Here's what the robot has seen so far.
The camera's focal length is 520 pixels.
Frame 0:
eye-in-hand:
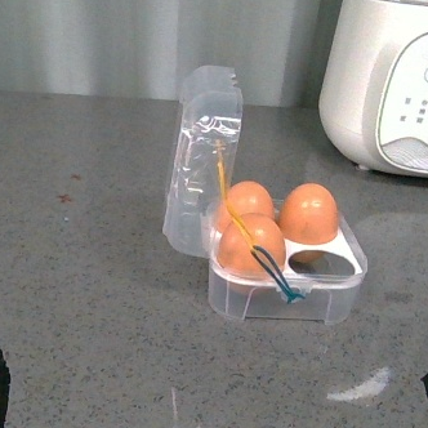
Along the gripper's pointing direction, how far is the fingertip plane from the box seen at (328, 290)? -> 18.5 cm
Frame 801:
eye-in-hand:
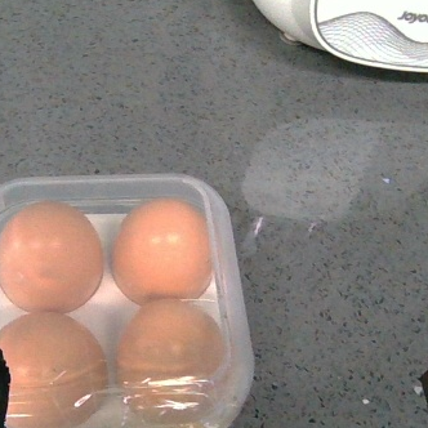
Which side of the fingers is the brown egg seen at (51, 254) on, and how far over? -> Left 5.1 cm
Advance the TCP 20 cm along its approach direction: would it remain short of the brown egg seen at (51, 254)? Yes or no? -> No
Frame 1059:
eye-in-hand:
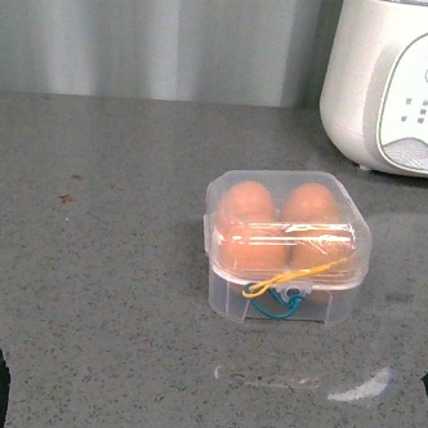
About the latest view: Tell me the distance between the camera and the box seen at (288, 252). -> 31.0 cm
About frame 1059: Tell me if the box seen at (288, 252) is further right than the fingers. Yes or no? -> Yes
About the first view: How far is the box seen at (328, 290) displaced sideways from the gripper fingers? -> Right 8.7 cm
